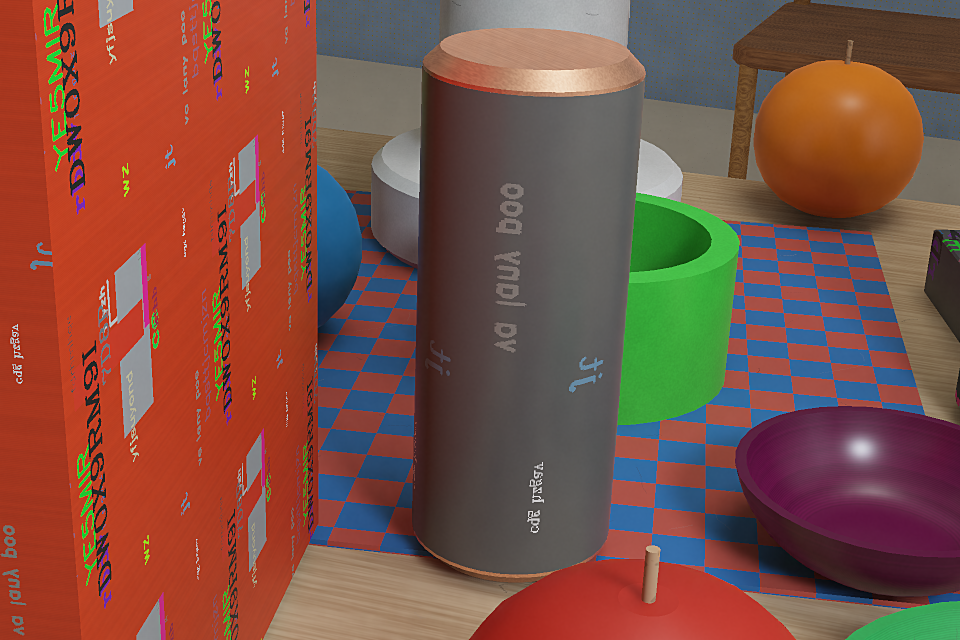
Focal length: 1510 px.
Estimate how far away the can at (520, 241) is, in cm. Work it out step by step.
Real size ~ 13.9 cm
Edge pixels: (494, 580), (537, 28)
Apparent size = sqrt((537 - 494)**2 + (580 - 28)**2) = 554 px
Distance from the camera = focal length * real size / apparent size = 1510 * 13.9 / 554 = 37.9 cm
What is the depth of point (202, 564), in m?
0.30
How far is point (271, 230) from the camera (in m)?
0.34
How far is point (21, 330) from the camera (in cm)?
22.1
